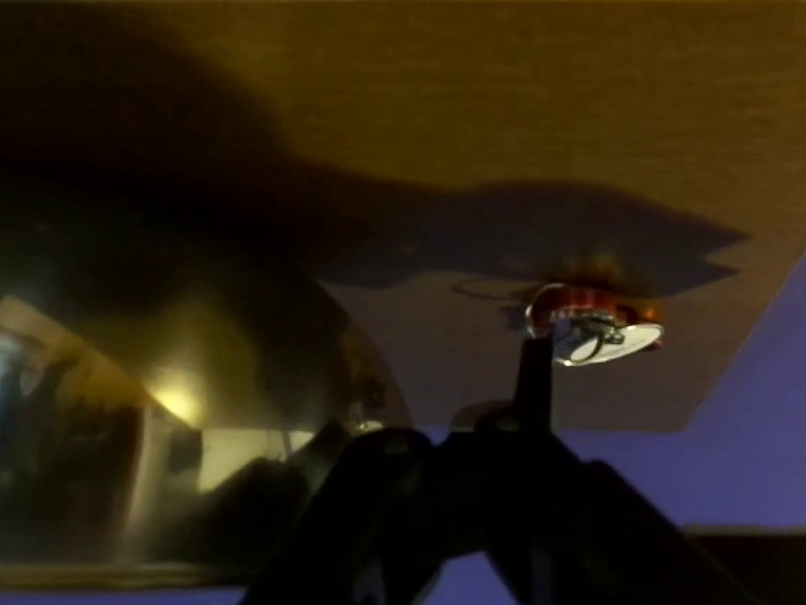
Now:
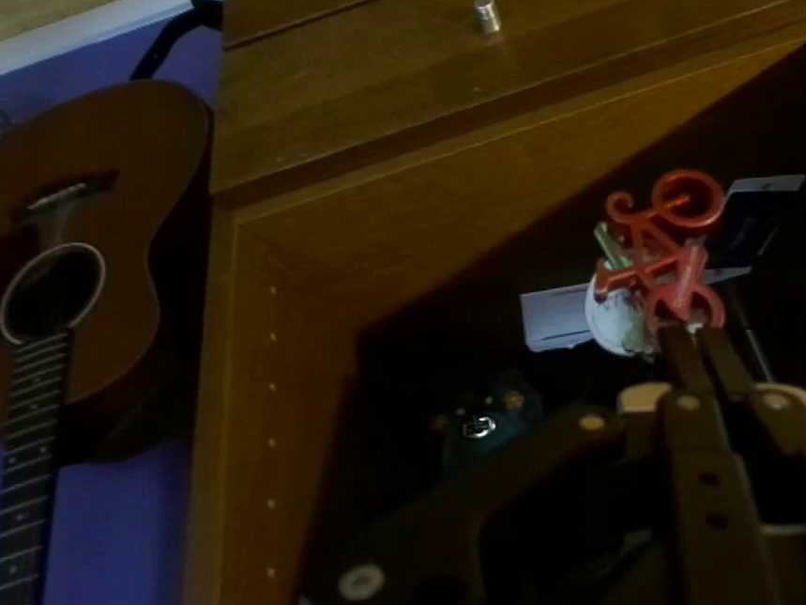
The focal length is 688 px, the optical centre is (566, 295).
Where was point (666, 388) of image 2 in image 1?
on the gripper
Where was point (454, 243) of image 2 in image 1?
out of view
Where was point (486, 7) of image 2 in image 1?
out of view
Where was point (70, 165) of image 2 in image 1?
out of view
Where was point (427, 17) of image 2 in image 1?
out of view
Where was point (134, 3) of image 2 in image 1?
out of view
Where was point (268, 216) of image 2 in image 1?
out of view
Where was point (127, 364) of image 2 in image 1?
out of view
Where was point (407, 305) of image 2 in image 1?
out of view
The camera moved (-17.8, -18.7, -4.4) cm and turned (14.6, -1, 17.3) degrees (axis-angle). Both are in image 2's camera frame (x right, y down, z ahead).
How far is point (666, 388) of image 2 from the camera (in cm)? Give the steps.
In image 1: it moves with the camera, so can't triangulate
Estimated depth: about 13.8 cm
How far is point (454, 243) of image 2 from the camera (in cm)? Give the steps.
In image 1: out of view, so can't triangulate
Estimated depth: about 44.6 cm
